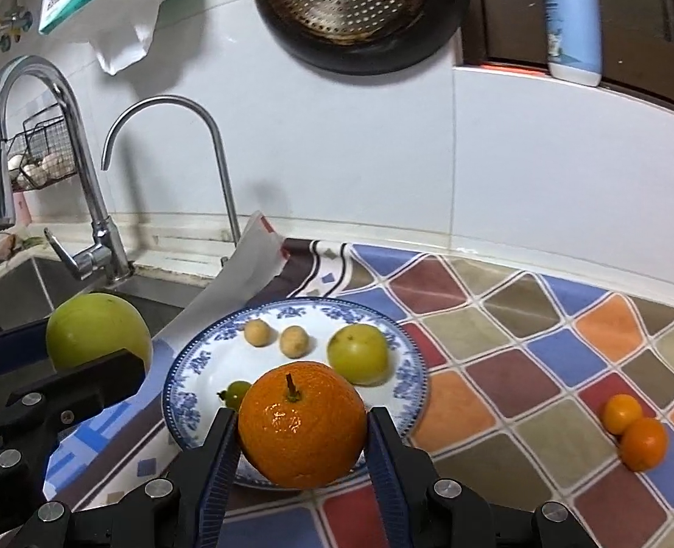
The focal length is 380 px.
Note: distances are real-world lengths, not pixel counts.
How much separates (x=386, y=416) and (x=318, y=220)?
1.259ft

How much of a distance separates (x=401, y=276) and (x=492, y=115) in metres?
0.204

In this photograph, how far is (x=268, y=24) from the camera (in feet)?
1.113

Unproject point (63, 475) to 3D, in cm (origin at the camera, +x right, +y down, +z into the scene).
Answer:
(-22.6, 16.3, 21.7)

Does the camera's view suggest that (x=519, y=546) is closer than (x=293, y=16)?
Yes

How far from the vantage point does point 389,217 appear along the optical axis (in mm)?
433

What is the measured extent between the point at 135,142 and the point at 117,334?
0.518 metres

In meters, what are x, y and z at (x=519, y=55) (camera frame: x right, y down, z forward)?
(0.211, -0.253, 0.340)

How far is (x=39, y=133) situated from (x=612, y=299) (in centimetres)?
104.8

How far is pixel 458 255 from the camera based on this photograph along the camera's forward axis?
1.315ft

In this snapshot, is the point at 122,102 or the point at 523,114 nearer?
the point at 523,114

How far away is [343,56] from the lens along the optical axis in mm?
333

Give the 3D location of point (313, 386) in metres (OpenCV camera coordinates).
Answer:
(-0.007, 0.032, 0.105)

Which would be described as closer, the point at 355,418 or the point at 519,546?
the point at 519,546

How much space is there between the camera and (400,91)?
0.356m

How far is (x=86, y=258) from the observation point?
1.564ft

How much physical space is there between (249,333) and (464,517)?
29.8 centimetres

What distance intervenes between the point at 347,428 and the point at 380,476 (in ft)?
0.059

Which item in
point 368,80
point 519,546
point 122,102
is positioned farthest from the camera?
point 122,102

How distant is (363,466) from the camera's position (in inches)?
8.95

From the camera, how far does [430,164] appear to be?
0.384 m

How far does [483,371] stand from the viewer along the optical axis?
30.5 cm

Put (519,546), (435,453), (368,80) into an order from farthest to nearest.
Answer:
(368,80) > (435,453) > (519,546)
